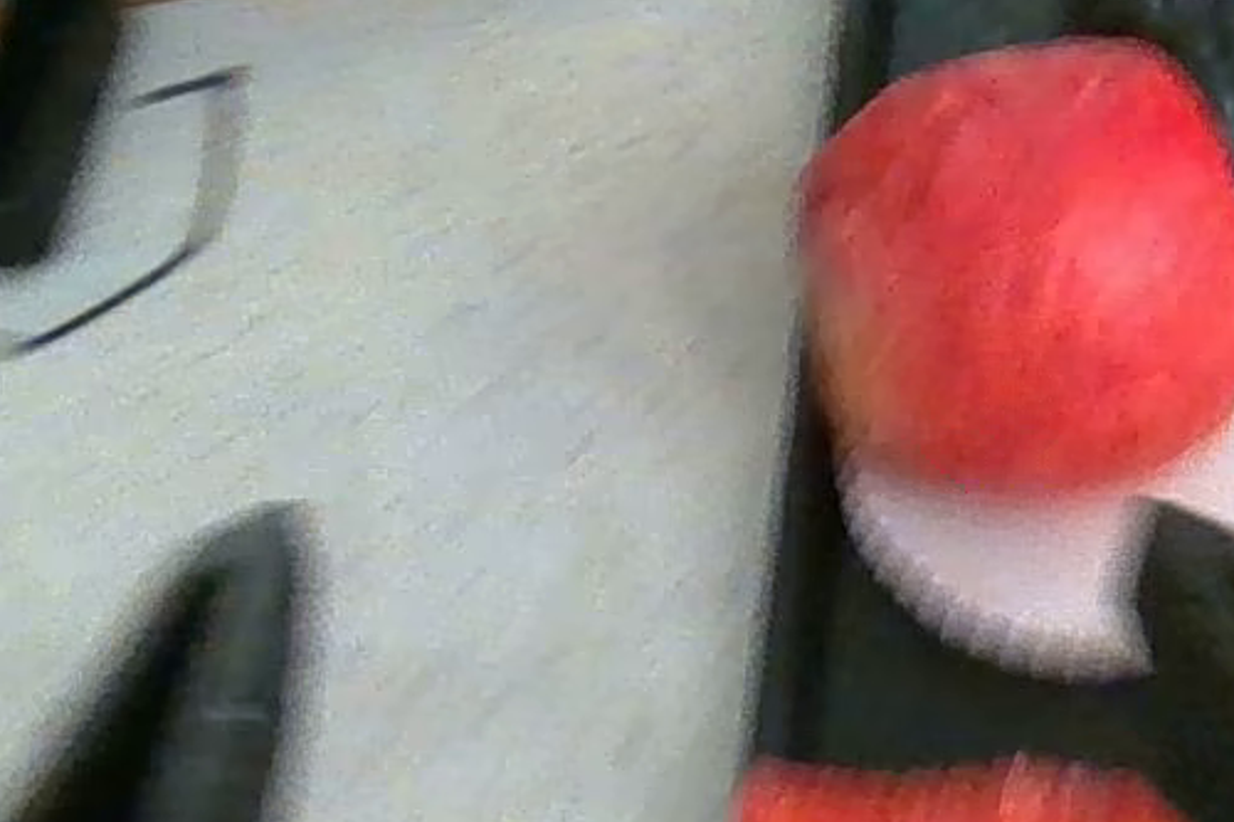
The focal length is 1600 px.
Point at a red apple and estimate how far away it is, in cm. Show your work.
Location: (1030, 255)
Edges: (1007, 51), (1047, 491)
Apparent span = √((1047 − 1007)² + (491 − 51)²) = 442 px
True span ≈ 7.1 cm
Depth = focal length × true span / apparent span = 1600 × 7.1 / 442 = 25.7 cm
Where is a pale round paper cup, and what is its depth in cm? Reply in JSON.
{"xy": [1008, 571], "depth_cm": 28.6}
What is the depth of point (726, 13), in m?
0.396
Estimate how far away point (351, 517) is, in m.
0.350
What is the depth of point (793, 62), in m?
0.381
